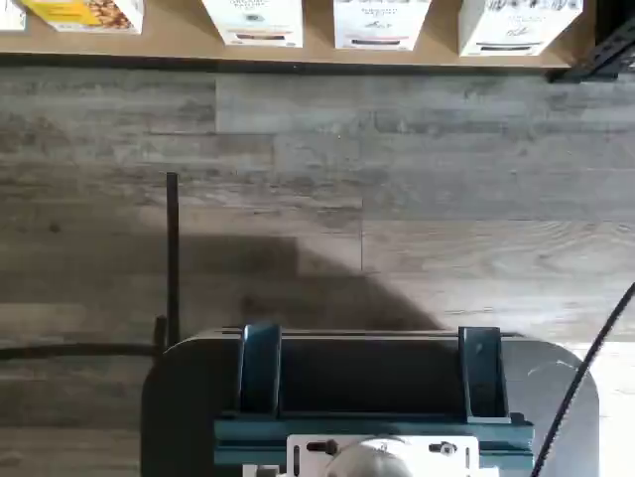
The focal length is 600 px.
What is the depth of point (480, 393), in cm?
64.3
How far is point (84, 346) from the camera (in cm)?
100.6
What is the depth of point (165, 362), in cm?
66.3
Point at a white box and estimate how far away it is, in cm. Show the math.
Position in the image: (494, 27)
Edges: (458, 28), (565, 28)
Size in pixels = 565 − 458 = 107 px
Physical size ≈ 15.3 cm
Distance = focal length × physical size ÷ size in pixels = 600 × 15.3 ÷ 107 = 85.8 cm
